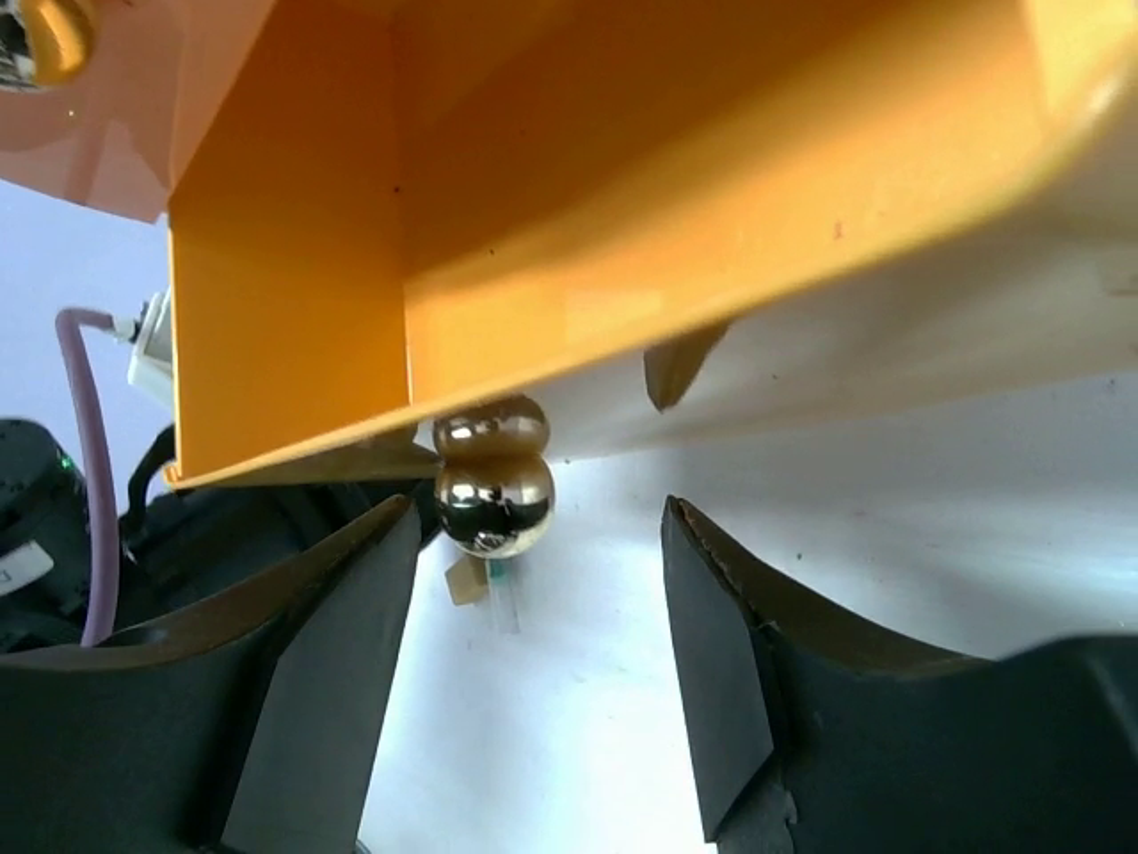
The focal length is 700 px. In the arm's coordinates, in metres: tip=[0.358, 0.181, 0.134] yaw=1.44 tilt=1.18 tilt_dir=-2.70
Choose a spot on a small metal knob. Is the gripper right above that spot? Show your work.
Small metal knob: pixel (45, 34)
Going straight down, the gripper lands at: (846, 491)
Offset right in the image ≈ 0.000 m
Offset up in the image ≈ 0.073 m
Image right, in the arm's axes = (cos(yaw), sin(yaw)) = (cos(1.44), sin(1.44)) = (0.130, 0.991)
Image up, in the arm's axes = (-sin(yaw), cos(yaw)) = (-0.991, 0.130)
Move = offset right × image right + offset up × image up = 0.000 × (0.130, 0.991) + 0.073 × (-0.991, 0.130) = (-0.072, 0.009) m
New position = tip + move = (0.358, 0.181) + (-0.072, 0.009) = (0.286, 0.190) m
Distance to move = √((-0.072)² + 0.009²) = 0.073 m
Lined up (within 0.02 m)? 0.073 ≥ 0.02, so no
